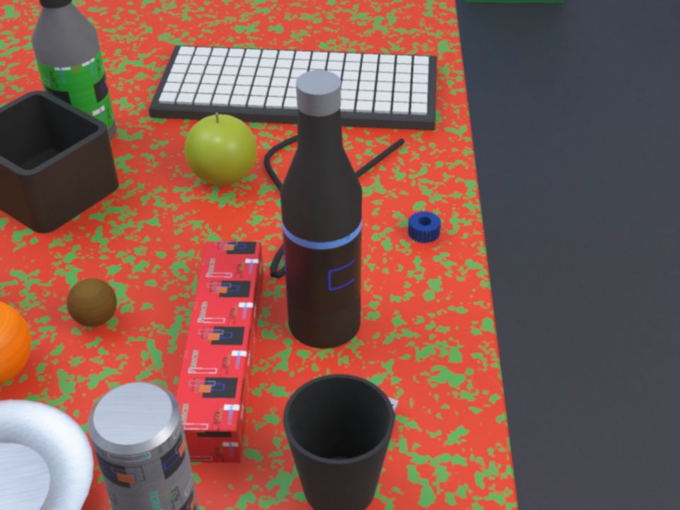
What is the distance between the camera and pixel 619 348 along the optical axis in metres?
1.740

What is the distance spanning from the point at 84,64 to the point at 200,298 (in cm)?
29.6

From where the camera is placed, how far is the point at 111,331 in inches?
30.50

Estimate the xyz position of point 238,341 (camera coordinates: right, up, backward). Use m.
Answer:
(-0.077, -0.066, -0.713)

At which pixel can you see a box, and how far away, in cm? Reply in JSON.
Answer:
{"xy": [220, 350], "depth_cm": 70.6}

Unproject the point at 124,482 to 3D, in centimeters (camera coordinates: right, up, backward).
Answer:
(-12.5, -13.2, -54.8)

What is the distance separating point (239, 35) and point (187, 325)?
1.551 feet

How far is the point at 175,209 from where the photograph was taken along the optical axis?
2.917 feet

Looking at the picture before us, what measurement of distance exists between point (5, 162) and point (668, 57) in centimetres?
207.6

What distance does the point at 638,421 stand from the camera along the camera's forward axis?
161.8 cm

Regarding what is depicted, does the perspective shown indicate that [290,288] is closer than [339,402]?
No

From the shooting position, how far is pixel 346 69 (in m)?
1.038

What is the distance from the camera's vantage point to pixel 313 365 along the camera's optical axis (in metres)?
0.746

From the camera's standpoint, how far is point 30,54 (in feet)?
3.603

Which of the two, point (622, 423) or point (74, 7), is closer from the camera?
point (74, 7)

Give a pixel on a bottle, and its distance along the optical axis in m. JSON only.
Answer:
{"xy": [321, 221], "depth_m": 0.667}

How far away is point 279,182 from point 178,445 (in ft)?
1.318

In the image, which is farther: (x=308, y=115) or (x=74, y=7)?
(x=74, y=7)

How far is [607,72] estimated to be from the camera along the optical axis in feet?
8.000
